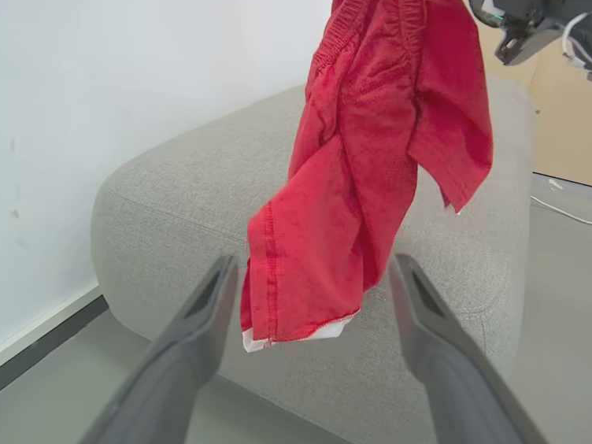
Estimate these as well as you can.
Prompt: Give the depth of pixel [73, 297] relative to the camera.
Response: 66.2 centimeters.

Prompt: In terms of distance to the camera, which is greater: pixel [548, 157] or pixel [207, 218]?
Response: Pixel [548, 157].

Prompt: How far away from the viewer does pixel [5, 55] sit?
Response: 48.9 centimeters.

